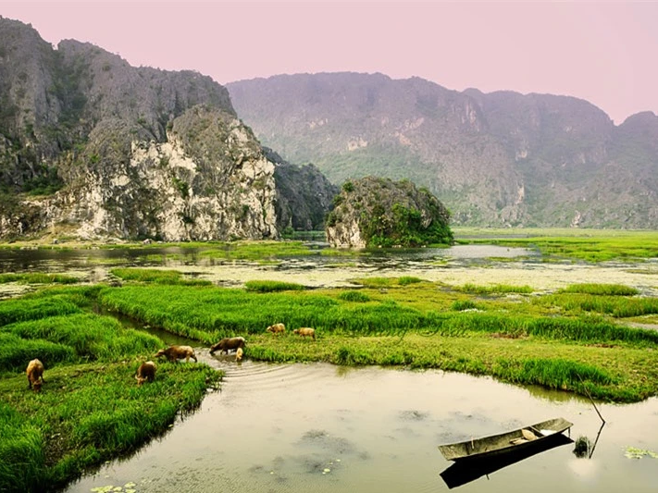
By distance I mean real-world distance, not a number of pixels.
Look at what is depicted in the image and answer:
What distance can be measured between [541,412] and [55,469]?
12953 mm

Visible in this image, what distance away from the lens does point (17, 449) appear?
9645 millimetres

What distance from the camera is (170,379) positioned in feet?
50.6

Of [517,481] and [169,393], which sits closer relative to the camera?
[517,481]

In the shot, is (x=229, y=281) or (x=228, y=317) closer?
(x=228, y=317)

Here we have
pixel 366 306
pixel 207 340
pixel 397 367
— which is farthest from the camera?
pixel 366 306

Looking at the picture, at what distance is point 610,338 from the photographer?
72.5ft

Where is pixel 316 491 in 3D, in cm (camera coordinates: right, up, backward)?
(-27, -509, -950)

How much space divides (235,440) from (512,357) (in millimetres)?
11844

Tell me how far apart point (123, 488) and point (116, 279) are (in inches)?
1531

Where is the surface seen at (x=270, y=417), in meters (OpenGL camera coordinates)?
(-1.70, -5.01, -13.39)

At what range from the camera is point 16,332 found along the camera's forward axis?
20.7 metres

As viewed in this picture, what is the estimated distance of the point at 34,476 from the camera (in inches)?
365

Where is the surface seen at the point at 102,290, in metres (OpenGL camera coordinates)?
(-17.48, -3.44, -35.33)

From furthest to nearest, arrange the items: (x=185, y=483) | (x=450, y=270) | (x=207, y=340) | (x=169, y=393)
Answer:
(x=450, y=270) > (x=207, y=340) > (x=169, y=393) > (x=185, y=483)

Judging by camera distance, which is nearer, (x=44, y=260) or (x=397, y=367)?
(x=397, y=367)

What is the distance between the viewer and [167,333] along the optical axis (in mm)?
24162

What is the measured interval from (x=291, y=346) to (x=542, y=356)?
10463 mm

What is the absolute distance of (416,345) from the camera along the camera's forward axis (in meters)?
20.6

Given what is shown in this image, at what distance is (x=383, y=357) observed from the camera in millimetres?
18870

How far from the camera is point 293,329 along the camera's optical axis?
23.7 m

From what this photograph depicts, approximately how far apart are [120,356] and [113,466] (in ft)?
28.6

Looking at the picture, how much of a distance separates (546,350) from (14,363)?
21.2 m
